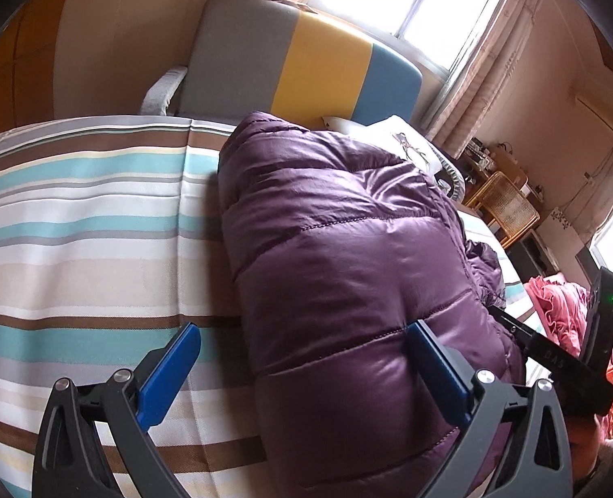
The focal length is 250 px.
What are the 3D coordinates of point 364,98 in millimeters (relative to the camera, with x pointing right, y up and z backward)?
(283, 732, -1040)

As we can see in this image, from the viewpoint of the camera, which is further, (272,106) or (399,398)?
(272,106)

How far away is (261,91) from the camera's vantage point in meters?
0.883

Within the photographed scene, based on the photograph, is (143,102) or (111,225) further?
(143,102)

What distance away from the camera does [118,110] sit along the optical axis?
932 mm

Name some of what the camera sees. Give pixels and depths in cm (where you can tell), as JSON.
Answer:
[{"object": "striped bedspread", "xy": [78, 235]}, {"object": "purple quilted jacket", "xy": [342, 243], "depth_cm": 12.9}]

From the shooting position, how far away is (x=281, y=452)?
8.8 centimetres

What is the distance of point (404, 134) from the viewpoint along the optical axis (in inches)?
35.67

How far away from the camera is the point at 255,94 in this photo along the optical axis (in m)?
0.886

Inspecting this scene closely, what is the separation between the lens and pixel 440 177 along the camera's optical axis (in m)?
1.068

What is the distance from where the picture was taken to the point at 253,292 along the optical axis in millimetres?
133

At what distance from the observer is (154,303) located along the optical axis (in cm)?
14.3

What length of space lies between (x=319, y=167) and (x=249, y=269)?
89mm

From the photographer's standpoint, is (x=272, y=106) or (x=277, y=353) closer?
(x=277, y=353)

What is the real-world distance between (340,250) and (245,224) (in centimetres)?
6.3

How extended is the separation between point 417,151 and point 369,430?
1.031 metres

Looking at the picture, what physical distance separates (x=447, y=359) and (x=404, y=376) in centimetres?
2.4

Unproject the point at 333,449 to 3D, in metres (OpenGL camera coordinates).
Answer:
(0.012, -0.083, -0.079)
